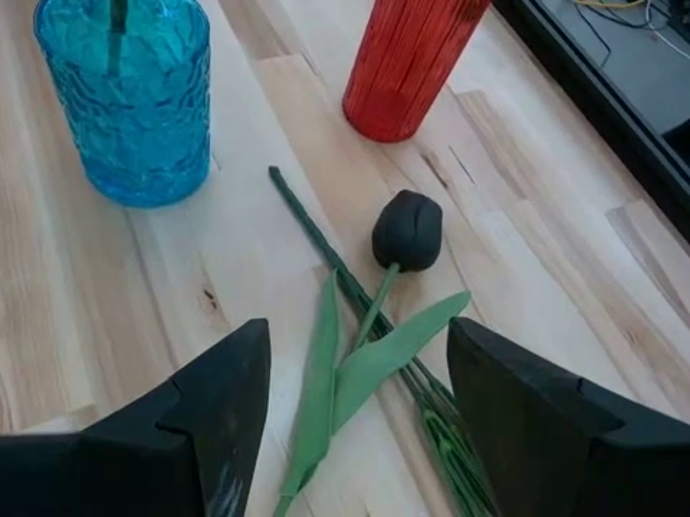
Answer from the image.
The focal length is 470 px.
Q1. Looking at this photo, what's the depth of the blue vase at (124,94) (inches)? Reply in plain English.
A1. In this image, the depth of the blue vase at (124,94) is roughly 6.5 inches.

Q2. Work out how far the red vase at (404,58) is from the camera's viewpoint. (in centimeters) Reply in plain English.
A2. The red vase at (404,58) appears at a camera distance of 24.3 centimeters.

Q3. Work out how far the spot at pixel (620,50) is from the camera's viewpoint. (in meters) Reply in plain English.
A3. The spot at pixel (620,50) sits 2.250 meters from the camera.

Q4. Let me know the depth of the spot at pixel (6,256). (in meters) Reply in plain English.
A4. From where the picture was taken, the spot at pixel (6,256) is about 0.199 meters away.

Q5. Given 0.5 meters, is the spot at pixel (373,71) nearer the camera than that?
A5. yes

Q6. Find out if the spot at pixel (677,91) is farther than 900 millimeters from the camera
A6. yes

